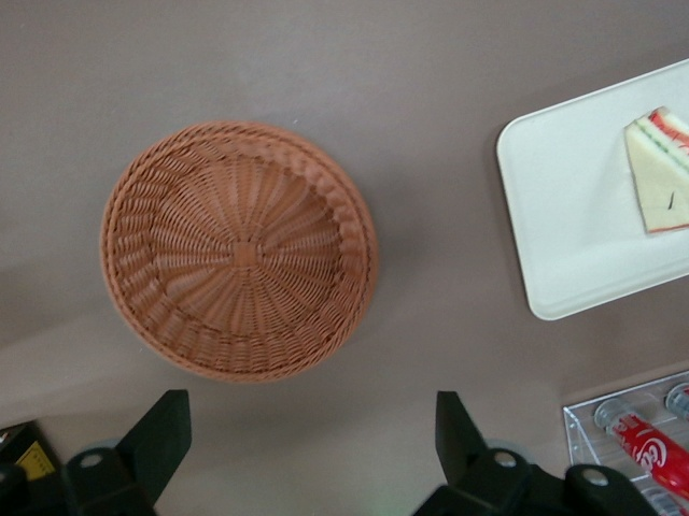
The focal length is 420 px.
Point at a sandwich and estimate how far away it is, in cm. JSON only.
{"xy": [659, 173], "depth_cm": 47.1}
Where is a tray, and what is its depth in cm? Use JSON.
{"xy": [560, 205], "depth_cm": 51.2}
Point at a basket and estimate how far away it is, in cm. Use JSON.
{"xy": [239, 253], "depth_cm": 48.5}
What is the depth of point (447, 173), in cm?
49.1
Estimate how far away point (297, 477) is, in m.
0.606
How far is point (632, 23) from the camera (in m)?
0.458
